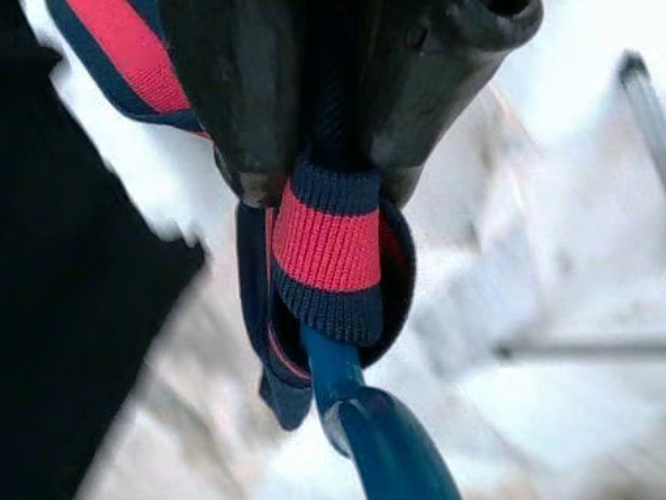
(1) How far off is point (565, 236) from whoever took this picture? Tell me briefly.
Solution: Depth: 803 millimeters.
(2) Answer this for the image: point (544, 427) closer to the camera than point (356, 109)? (yes/no)
Solution: No
(3) Compute the norm of the vector from point (584, 67) to point (544, 427). Answer in a sentence.
Solution: I get 605 millimeters.
(4) What's the 3D distance point (565, 236) to point (535, 216)? Answer in a sentence.
Solution: That's roughly 62 millimeters.
(5) For point (535, 216) and point (323, 138), whose distance to the camera is larger? Tell me briefly.
Solution: Point (535, 216), by depth.
(6) Tell me the distance between point (522, 262) and point (356, 109). Tell me briefly.
Solution: Just about 797 millimeters.
(7) Farther one, point (584, 67) or point (522, 262)? Answer in a sentence.
Solution: Point (522, 262) is the farther one.
